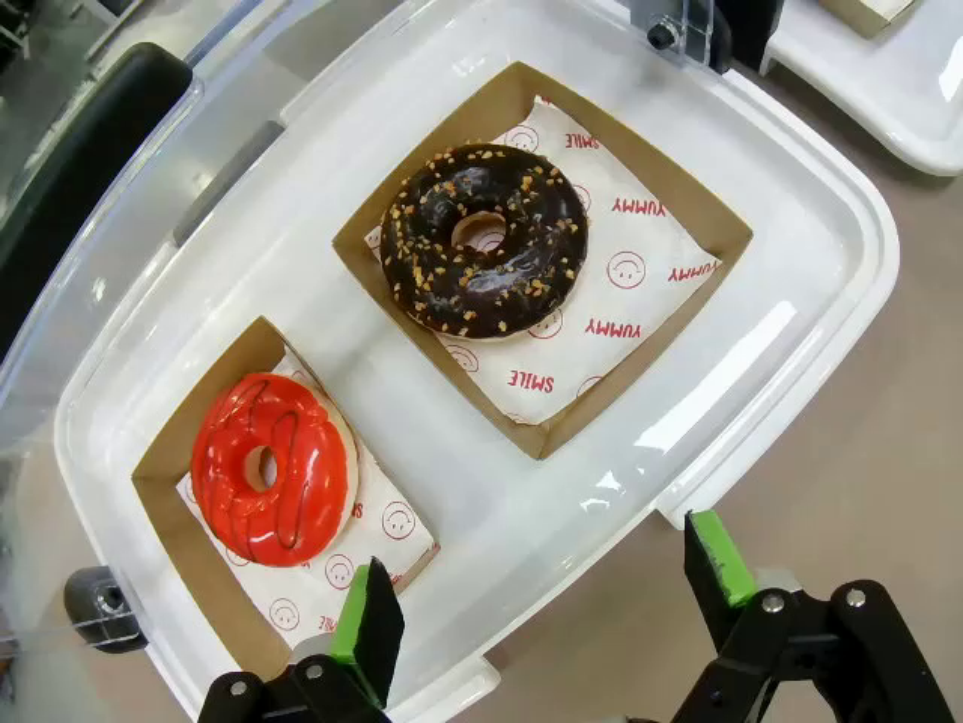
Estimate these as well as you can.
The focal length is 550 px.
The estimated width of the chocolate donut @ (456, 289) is 8.7 cm.
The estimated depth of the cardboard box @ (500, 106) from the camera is 24.1 cm.
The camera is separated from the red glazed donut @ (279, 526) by 22.8 cm.
